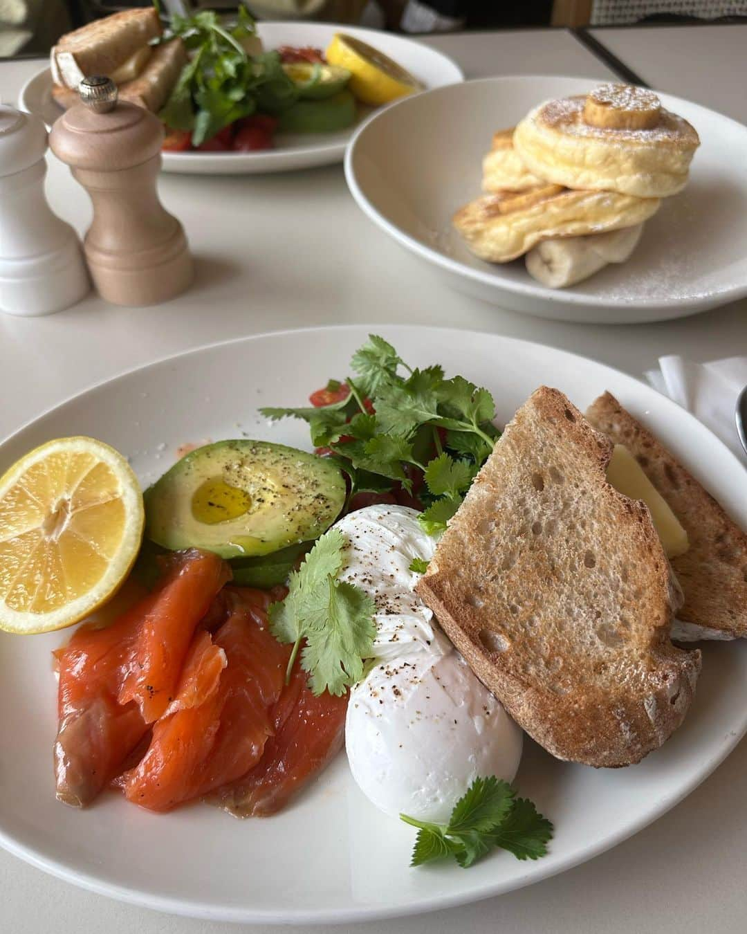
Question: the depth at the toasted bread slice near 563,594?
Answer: Estimated at 416mm.

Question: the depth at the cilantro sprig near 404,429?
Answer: Estimated at 469mm.

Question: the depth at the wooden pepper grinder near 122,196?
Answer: Estimated at 559mm.

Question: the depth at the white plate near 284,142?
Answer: Estimated at 734mm.

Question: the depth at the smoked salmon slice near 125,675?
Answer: Estimated at 415mm.

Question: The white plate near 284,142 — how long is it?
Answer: Roughly 257mm.

